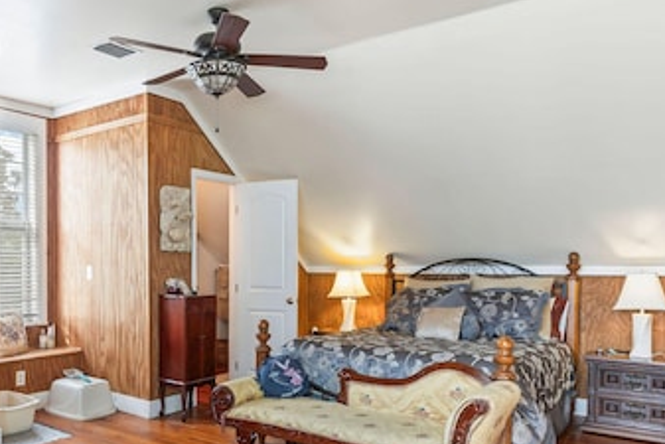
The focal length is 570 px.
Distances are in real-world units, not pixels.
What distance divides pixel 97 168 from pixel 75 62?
1.16 m

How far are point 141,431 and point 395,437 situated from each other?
2.15 meters

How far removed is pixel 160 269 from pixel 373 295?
2.28 metres

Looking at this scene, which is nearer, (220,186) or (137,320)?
(137,320)

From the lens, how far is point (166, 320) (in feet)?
15.1

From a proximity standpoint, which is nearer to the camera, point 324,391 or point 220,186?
point 324,391

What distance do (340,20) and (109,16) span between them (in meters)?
1.42

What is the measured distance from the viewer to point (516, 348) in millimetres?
4107

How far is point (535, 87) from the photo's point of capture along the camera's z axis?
4117mm

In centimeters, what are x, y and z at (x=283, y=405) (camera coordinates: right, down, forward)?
(-32, 114, 344)

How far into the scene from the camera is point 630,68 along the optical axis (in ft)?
12.7

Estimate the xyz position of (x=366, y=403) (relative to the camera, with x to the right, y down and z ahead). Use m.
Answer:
(0.19, 1.18, 3.68)

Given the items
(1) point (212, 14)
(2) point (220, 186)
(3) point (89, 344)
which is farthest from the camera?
(2) point (220, 186)

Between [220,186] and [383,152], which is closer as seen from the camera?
[383,152]

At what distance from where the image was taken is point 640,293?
4.71m

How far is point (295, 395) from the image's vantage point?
379 cm

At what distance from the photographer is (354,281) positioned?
5.66 metres

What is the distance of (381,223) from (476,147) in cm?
128

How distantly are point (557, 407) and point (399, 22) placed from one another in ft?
9.71

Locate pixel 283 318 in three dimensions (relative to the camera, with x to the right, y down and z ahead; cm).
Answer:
(-47, 89, 514)

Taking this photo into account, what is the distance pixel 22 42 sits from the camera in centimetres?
363

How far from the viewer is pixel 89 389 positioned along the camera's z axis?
14.2 ft

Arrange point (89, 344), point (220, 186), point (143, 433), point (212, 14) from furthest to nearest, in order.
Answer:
point (220, 186)
point (89, 344)
point (143, 433)
point (212, 14)
